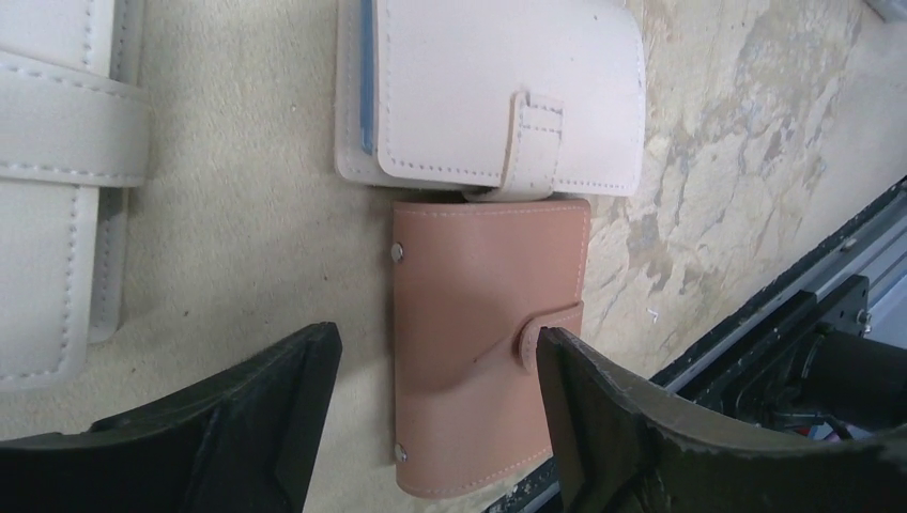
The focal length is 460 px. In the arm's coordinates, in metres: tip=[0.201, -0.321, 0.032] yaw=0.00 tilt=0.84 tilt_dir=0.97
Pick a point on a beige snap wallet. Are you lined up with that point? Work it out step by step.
Beige snap wallet: at (492, 88)
Spot straight below the gripper: (436, 334)
Error right in the picture ≈ 0.011 m
Error up in the picture ≈ 0.075 m
Picture right, in the arm's axes = (cos(yaw), sin(yaw)) = (cos(0.00), sin(0.00)) = (1.000, 0.000)
Picture up, in the arm's axes = (-sin(yaw), cos(yaw)) = (0.000, 1.000)
Move = error right * picture right + error up * picture up = 0.011 * (1.000, 0.000) + 0.075 * (0.000, 1.000) = (0.011, 0.075) m
Goal = tip + move = (0.201, -0.321) + (0.011, 0.075) = (0.212, -0.246) m
Distance to move = sqrt(0.011^2 + 0.075^2) = 0.076 m
Lined up (within 0.02 m)? 0.076 >= 0.02, so no
